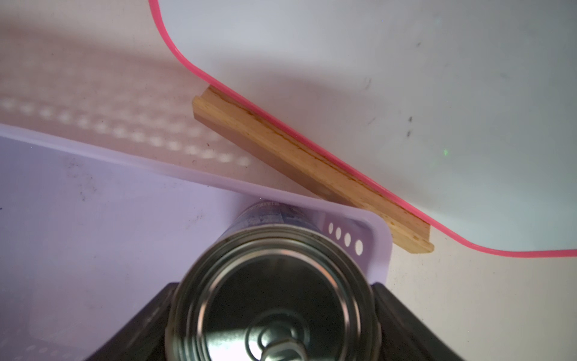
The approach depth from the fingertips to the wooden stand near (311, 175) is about 6.0 centimetres.
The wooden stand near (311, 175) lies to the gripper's right.
